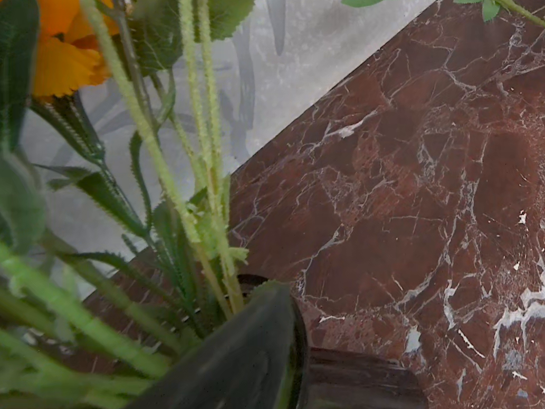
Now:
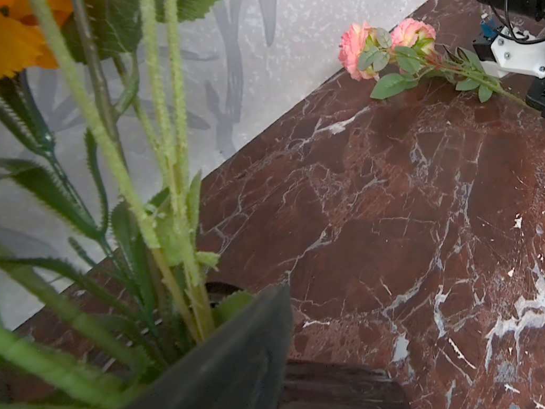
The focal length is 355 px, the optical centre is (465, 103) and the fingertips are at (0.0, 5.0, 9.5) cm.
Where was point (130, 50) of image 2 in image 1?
[167, 68]
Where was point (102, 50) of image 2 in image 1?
[143, 68]
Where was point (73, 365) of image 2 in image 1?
[134, 343]
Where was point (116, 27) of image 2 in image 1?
[154, 47]
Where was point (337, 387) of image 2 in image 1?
[356, 372]
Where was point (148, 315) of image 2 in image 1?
[189, 304]
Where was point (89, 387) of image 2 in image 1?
[148, 361]
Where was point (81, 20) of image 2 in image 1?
[127, 42]
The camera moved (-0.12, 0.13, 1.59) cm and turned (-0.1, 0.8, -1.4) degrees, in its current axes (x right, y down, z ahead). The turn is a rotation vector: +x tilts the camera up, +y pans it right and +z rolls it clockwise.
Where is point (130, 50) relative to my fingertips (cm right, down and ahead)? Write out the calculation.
Match in image 1: (167, 68)
Lens distortion: small
With the camera's turn undone = (167, 68) rotated by (0.1, -0.8, 1.4) degrees = (159, 60)
Parallax in x = 159 - 130 = 29 px
Pixels from centre = 159 - 465 = -306 px
Depth = (focal length · move right - pixels from centre · move ahead) / parallax = (355 · (-0.12) - (-306) · 1.59) / 29 = (-42.6 - (-486.54)) / 29 = 443.94 / 29 = 15.3 cm
Right of the camera ≈ -14.5 cm
Down from the camera ≈ -2.1 cm
From the fingertips = (right, down, depth) - fingertips = (-14.5, -2.1, 15.3) - (0.0, 5.0, 9.5) = (-14.5, -7.1, 5.8) cm
Between the fingers? no
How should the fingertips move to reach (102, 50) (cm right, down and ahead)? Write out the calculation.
Match in image 1: (143, 68)
Lens distortion: small
With the camera's turn undone = (143, 68) rotated by (0.1, -0.8, 1.4) degrees = (135, 59)
Parallax in x = 135 - 102 = 33 px
Pixels from centre = 135 - 465 = -330 px
Depth = (focal length · move right - pixels from centre · move ahead) / parallax = (355 · (-0.12) - (-330) · 1.59) / 33 = (-42.6 - (-524.7)) / 33 = 482.1 / 33 = 14.6 cm
Right of the camera = (x - centre x) · depth / focal length = (102 - 465) · 14.6 / 355 = -14.9 cm
Down from the camera = (y - centre y) · depth / focal length = (50 - 103) · 14.6 / 355 = -2.2 cm
From the fingertips = (right, down, depth) - fingertips = (-14.9, -2.2, 14.6) - (0.0, 5.0, 9.5) = (-14.9, -7.2, 5.1) cm
Between the fingers? no
